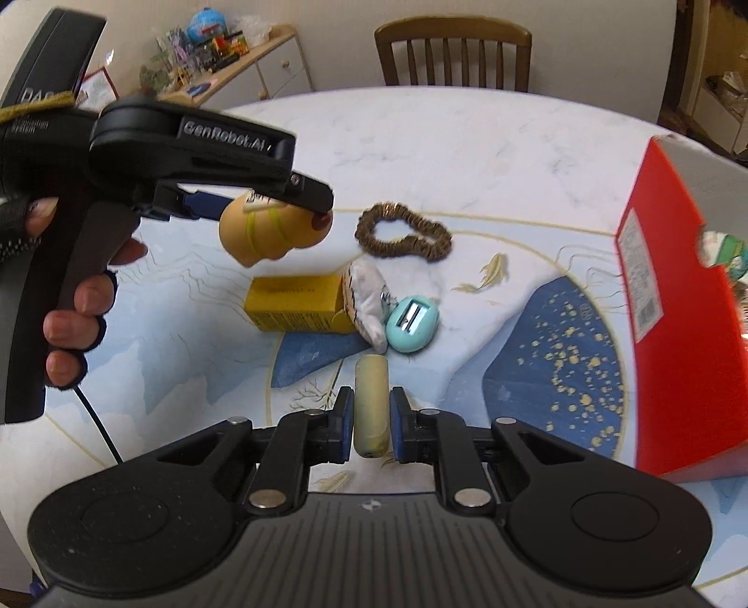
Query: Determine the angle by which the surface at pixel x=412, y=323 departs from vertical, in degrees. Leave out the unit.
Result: 81
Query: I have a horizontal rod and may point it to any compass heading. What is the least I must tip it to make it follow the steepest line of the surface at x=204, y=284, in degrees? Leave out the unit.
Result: 0
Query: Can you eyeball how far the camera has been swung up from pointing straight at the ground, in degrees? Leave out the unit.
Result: 35
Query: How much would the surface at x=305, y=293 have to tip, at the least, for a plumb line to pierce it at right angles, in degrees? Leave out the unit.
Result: 3
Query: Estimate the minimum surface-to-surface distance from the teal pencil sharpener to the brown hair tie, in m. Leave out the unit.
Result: 0.048
